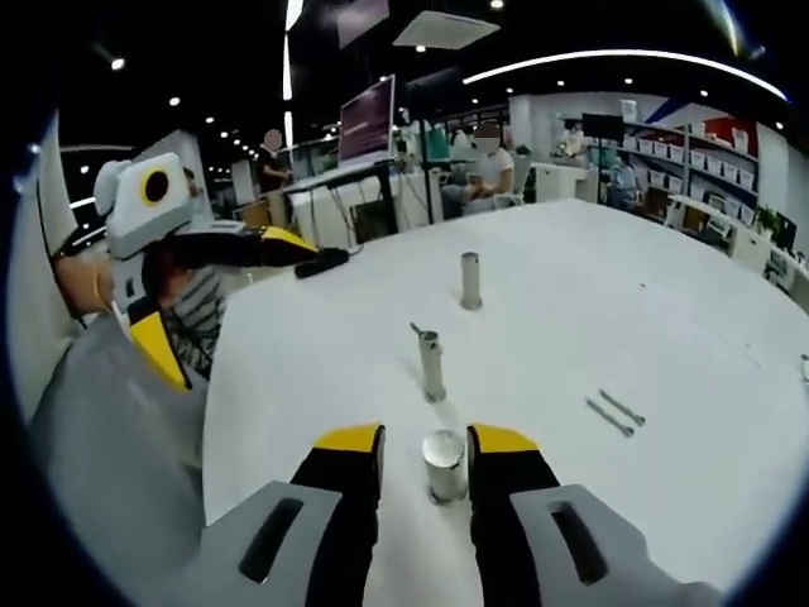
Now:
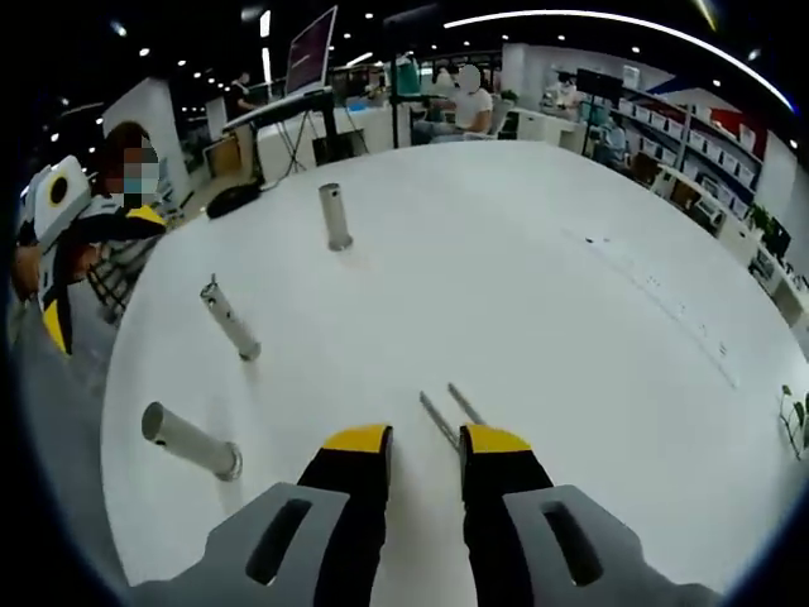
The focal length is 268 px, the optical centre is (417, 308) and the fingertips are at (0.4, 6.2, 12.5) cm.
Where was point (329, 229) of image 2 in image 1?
[464, 290]
